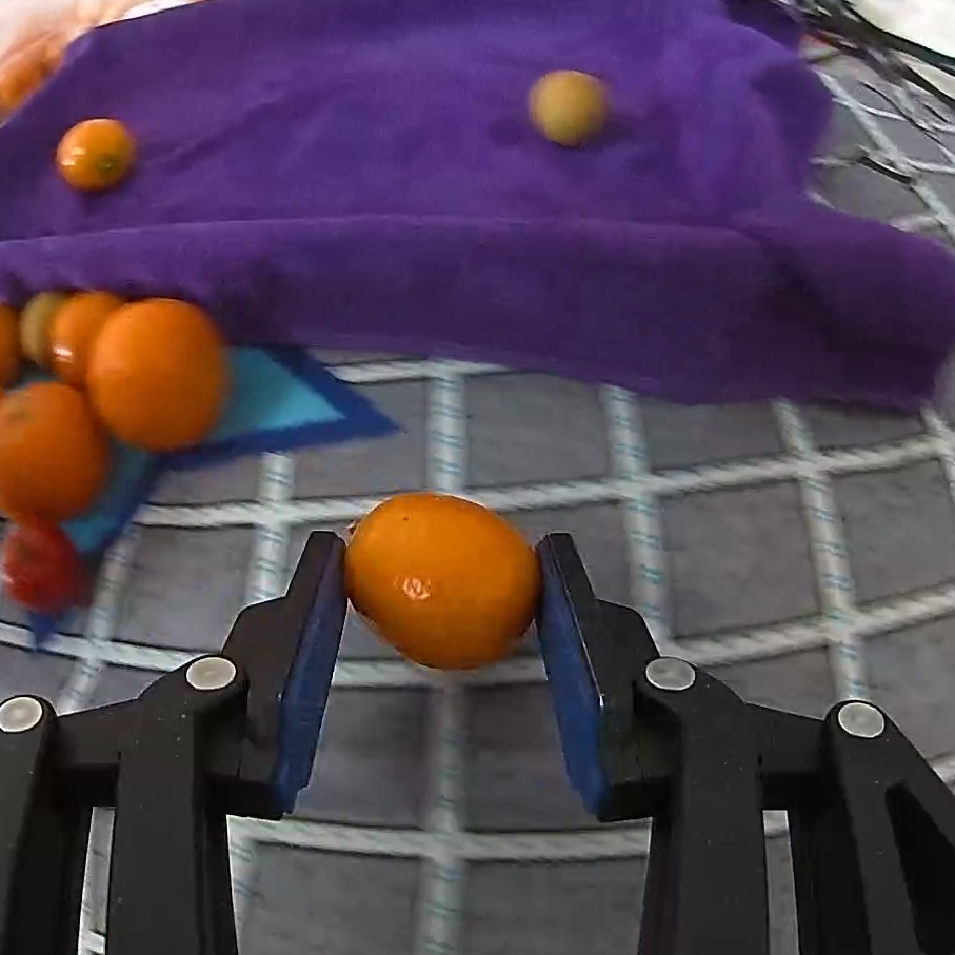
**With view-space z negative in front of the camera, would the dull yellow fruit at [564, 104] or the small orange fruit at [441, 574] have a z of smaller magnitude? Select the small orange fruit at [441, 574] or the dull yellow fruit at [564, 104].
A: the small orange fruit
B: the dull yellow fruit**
A

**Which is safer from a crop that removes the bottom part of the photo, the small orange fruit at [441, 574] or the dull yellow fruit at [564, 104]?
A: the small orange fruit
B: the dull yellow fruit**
B

